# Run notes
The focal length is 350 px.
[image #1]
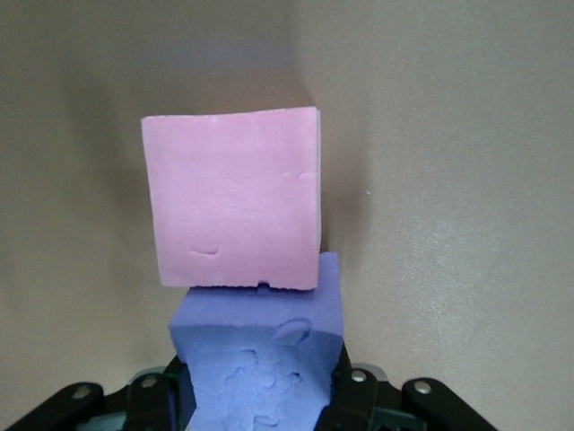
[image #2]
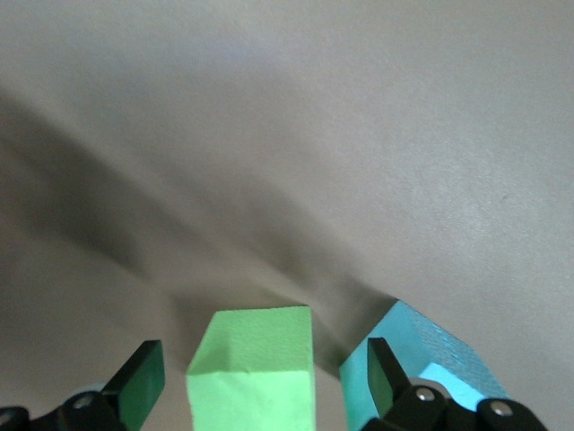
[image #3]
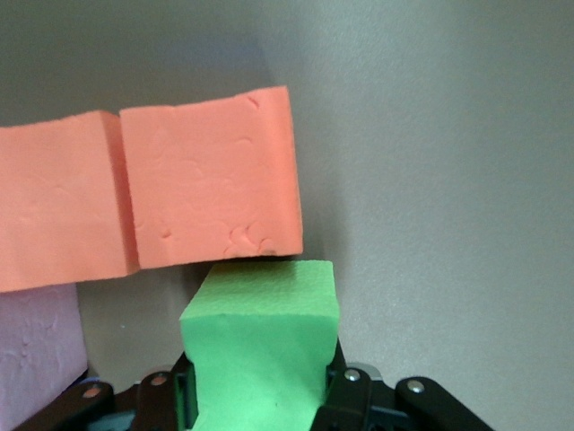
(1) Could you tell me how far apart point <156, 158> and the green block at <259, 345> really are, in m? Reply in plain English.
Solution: Looks like 0.074 meters.
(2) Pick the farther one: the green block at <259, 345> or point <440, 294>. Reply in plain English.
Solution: Point <440, 294> is more distant.
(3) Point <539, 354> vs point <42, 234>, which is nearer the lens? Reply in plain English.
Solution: Point <42, 234>, by the look of it.
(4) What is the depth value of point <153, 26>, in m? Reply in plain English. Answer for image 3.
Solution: It's 0.180 meters away.
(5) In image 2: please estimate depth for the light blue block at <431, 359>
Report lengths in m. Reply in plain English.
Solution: Maybe 0.157 meters.
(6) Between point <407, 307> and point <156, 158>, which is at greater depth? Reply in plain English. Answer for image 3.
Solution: It's point <407, 307>.
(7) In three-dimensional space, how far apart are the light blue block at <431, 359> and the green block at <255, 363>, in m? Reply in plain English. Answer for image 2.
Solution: ~0.082 meters
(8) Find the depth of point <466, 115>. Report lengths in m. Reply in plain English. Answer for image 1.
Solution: That's 0.158 meters.
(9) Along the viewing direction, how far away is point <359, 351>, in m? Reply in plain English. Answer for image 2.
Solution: I'd estimate 0.213 meters.
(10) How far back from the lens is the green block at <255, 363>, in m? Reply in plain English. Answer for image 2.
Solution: It's roughly 0.168 meters from the lens.
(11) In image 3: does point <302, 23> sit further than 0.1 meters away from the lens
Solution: yes
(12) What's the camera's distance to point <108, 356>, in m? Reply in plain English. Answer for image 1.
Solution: Close to 0.221 meters.
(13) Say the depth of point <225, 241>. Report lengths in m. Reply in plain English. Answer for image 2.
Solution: I'd estimate 0.207 meters.
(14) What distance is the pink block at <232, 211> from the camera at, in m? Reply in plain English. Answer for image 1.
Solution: The camera is 0.122 meters from the pink block at <232, 211>.
